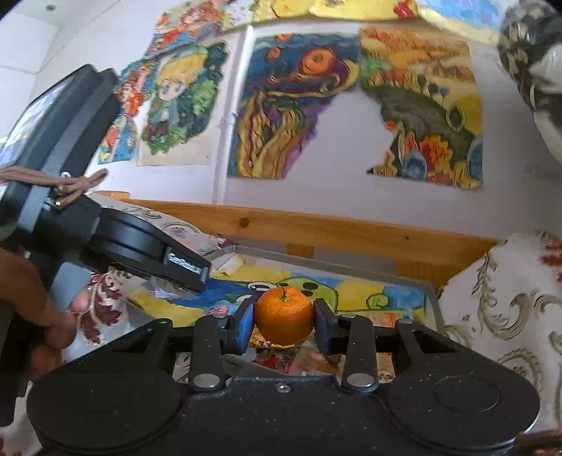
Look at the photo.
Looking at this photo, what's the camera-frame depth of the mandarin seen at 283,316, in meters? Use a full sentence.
In this image, the depth of the mandarin seen at 283,316 is roughly 0.115 m.
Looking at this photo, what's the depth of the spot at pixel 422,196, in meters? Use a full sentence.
In this image, the depth of the spot at pixel 422,196 is roughly 0.439 m.
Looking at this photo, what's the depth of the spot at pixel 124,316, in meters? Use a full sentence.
In this image, the depth of the spot at pixel 124,316 is roughly 0.285 m.
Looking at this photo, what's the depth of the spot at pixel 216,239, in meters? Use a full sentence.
In this image, the depth of the spot at pixel 216,239 is roughly 0.481 m.
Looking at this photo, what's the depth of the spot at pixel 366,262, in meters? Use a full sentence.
In this image, the depth of the spot at pixel 366,262 is roughly 0.419 m.
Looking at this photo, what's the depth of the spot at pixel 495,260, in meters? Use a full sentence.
In this image, the depth of the spot at pixel 495,260 is roughly 0.267 m.
